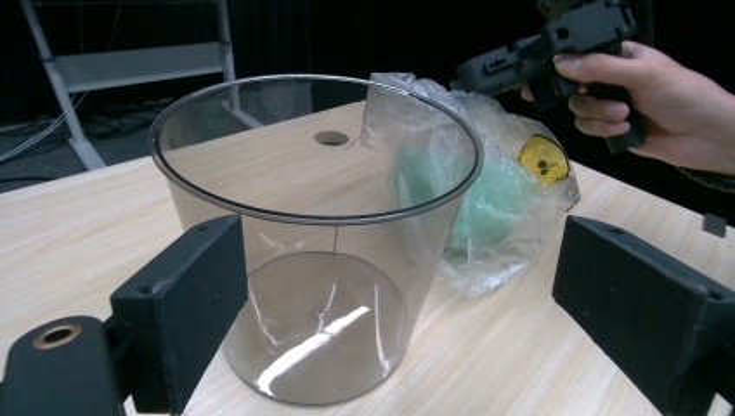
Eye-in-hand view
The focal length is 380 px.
Q: is the tub at pixel 316,234 further away than 6 centimetres from cam
Write 1 for yes and 0 for no.
A: 1
Q: Could you tell me how far apart the tub at pixel 316,234 and the surface at 325,363 really are?
A: 10.0 centimetres
Q: How much distance separates the camera from the surface at 21,54?
A: 169.0 centimetres
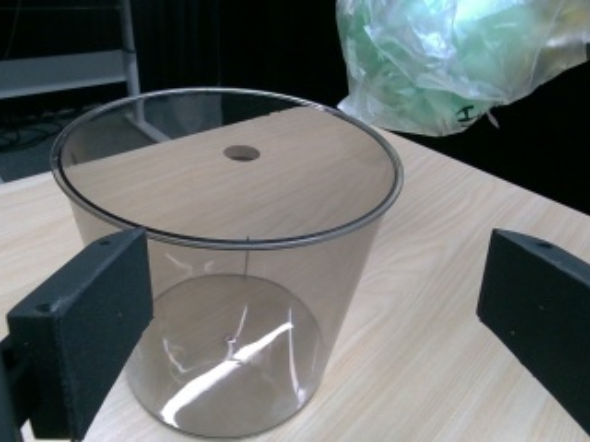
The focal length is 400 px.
Q: is the bag at pixel 471,56 further away than 42 centimetres from cam
Write 1 for yes and 0 for no.
A: 0
Q: Could you tell me how far apart the bag at pixel 471,56 and the surface at 404,402 really are?
A: 22.0 centimetres
Q: How much distance separates the camera from the surface at 247,159?
A: 26.4 centimetres
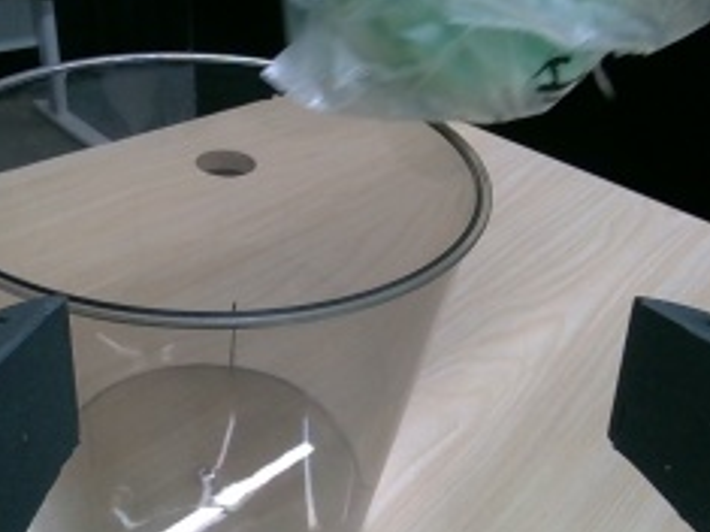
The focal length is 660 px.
Q: is the surface at 436,98 further away than 8 centimetres from cam
Write 1 for yes and 0 for no.
A: 1
Q: Could you tell me how far apart the surface at 430,518 and the container at pixel 197,376 really are?
A: 17.9 centimetres
Q: How much distance separates the camera from the container at pixel 197,376?
A: 14.2 centimetres
